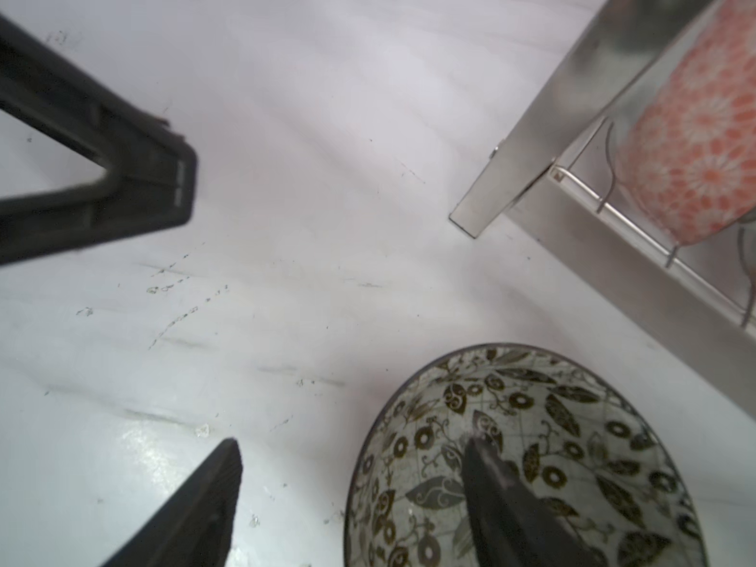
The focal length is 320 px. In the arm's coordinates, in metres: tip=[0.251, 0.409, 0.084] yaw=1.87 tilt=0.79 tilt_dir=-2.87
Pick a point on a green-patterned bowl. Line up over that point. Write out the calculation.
Green-patterned bowl: pixel (567, 432)
Spot straight below the gripper: (341, 426)
Error right in the picture ≈ 0.096 m
Error up in the picture ≈ 0.001 m
Picture right, in the arm's axes = (cos(yaw), sin(yaw)) = (cos(1.87), sin(1.87)) = (-0.295, 0.956)
Picture up, in the arm's axes = (-sin(yaw), cos(yaw)) = (-0.956, -0.295)
Move = error right · picture right + error up · picture up = 0.096 · (-0.295, 0.956) + 0.001 · (-0.956, -0.295) = (-0.029, 0.091) m
Goal = tip + move = (0.251, 0.409) + (-0.029, 0.091) = (0.222, 0.500) m
Length of the move = √((-0.029)² + 0.091²) = 0.096 m
Lined up to begin with (within 0.02 m)? 0.096 ≥ 0.02, so no
